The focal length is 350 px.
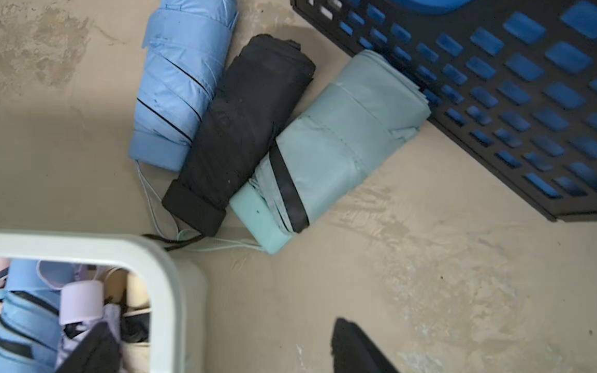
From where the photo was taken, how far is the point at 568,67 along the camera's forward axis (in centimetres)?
18.3

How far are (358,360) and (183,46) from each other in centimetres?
26.3

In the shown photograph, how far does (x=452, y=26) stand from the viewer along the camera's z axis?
0.679ft

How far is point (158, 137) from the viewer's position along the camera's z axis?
0.282 metres

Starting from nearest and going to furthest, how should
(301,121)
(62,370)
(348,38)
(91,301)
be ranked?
(62,370), (91,301), (301,121), (348,38)

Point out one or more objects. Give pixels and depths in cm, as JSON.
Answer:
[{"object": "black lattice file holder", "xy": [539, 81], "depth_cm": 20.0}]

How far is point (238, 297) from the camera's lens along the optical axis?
0.296 m

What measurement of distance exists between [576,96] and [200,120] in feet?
0.767

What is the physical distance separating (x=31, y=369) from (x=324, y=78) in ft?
0.967

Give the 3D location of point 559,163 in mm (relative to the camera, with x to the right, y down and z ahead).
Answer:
(148, -15, 241)

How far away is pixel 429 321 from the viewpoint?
0.294 meters

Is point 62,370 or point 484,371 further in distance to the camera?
point 484,371

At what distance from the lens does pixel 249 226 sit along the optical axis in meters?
0.276

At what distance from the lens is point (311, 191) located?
268 millimetres

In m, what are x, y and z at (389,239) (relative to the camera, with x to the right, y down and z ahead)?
(0.067, 0.037, 0.299)

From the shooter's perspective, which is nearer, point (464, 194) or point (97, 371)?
point (97, 371)

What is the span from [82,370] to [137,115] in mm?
249

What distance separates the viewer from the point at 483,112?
25.1 cm
